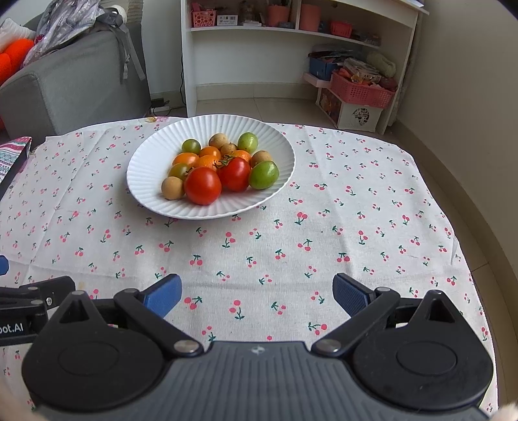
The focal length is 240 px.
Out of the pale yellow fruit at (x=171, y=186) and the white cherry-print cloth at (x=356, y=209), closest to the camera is the pale yellow fruit.
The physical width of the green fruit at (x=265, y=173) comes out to 0.03 m.
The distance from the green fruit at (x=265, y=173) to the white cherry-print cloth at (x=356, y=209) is 0.13 m.
